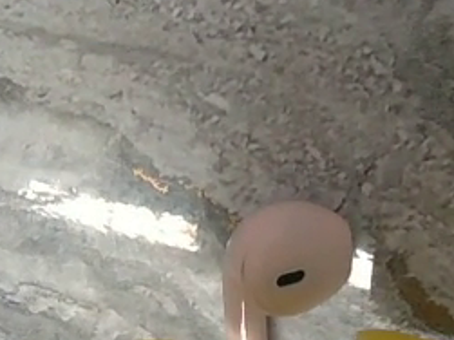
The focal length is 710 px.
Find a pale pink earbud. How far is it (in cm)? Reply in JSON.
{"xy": [288, 254], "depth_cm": 9.5}
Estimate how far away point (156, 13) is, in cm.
9.6
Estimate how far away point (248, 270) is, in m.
0.096
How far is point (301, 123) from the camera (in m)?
0.096
